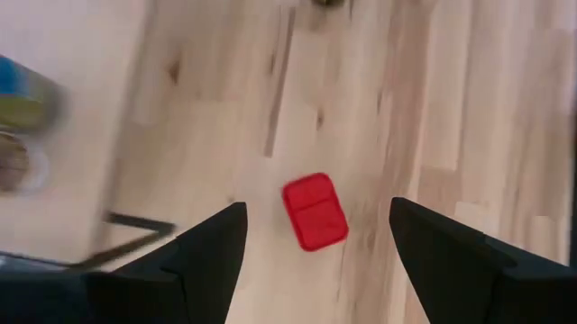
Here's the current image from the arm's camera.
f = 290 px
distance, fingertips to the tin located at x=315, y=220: 16 cm.
